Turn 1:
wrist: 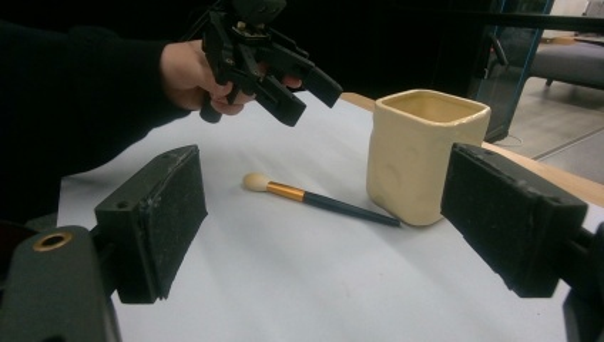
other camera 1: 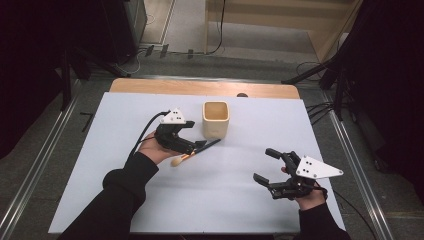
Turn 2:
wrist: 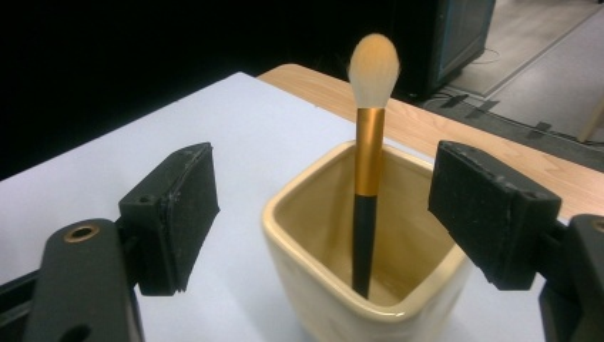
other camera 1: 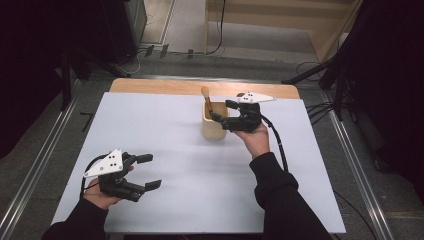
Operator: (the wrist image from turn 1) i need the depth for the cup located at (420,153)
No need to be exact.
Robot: The camera is 0.26m from the cup located at (420,153).
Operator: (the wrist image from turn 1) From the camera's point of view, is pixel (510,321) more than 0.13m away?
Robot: yes
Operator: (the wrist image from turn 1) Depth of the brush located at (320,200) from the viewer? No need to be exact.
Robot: Its depth is about 0.33m.
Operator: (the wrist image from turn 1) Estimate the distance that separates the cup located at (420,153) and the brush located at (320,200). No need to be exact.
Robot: I'd say 0.12m.
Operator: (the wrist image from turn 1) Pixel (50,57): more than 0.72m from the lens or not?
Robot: no
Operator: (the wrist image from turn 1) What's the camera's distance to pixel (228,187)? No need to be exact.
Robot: The camera is 0.37m from pixel (228,187).
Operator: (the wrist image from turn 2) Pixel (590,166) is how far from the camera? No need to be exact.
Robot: Its depth is about 1.16m.
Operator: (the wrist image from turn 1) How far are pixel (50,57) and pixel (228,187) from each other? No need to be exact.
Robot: roughly 0.22m
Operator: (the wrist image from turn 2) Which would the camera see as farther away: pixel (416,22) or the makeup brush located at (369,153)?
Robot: Pixel (416,22) is farther.
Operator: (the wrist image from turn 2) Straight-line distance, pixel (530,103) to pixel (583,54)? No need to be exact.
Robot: About 0.64m apart.
